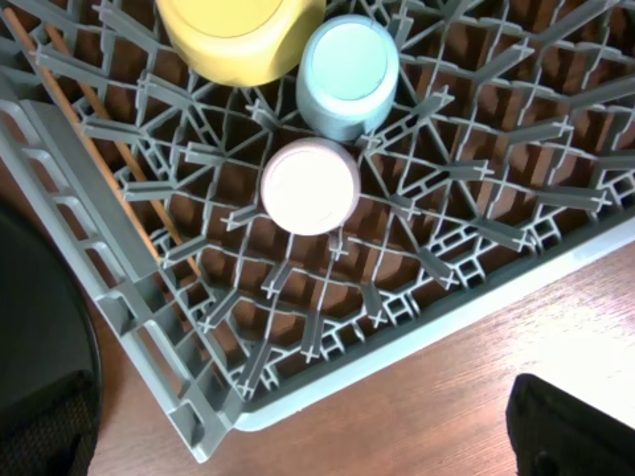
L/R offset from the fingertips to the large grey lattice dishwasher rack near (531, 165) - 7 inches to the right
fingertip plane to the large grey lattice dishwasher rack near (531, 165) - 11 inches
the yellow bowl near (240, 39) left/right of gripper - left
the yellow bowl near (240, 39) along-axis offset from the gripper tips - 9 inches
Vertical direction from the gripper axis to the yellow bowl near (240, 39) in wrist view - up
